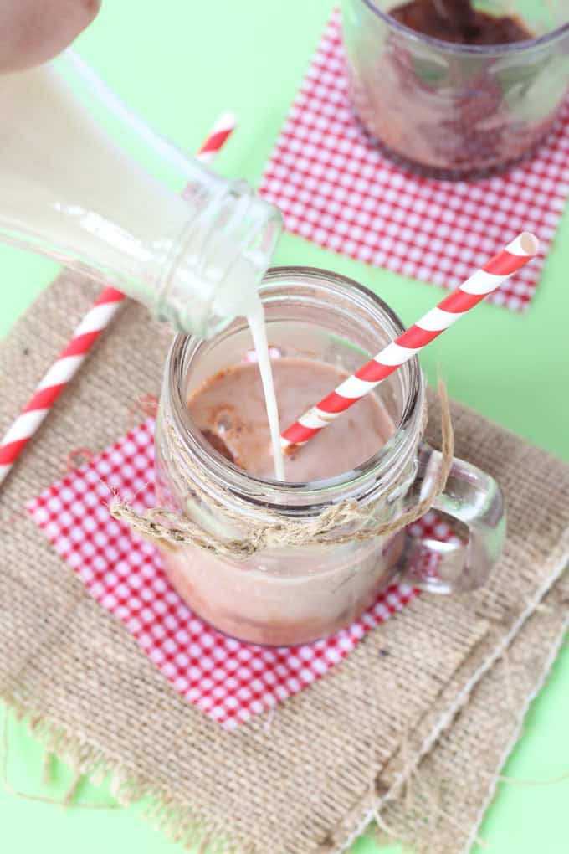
Prompt: how wide would u say the glass mason jar mug near (x=374, y=485) is
Give it in cm.
Response: 11.5 centimeters

Prompt: Would the mason jar rim near (x=315, y=486) make it through a 5 centimeters-wide passage? Reply YES or NO.
Response: NO

Prompt: The mason jar rim near (x=315, y=486) — depth (cm)?
Response: 48.4 centimeters

Prompt: Across, is the red gingham fabric square near (x=161, y=606) bigger than 6 centimeters? Reply YES or NO.
Response: YES

